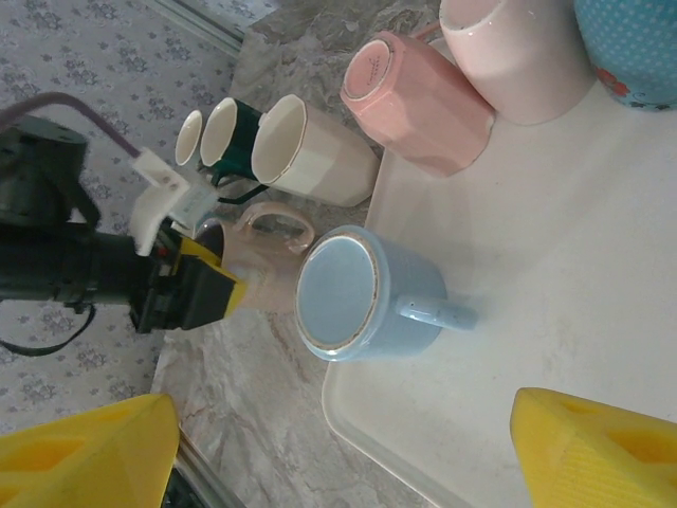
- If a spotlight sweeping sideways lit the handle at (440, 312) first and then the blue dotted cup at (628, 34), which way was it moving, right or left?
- right
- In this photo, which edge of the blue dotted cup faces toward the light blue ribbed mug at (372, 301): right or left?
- left
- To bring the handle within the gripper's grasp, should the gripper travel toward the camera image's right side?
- yes
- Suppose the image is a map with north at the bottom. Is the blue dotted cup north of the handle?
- no
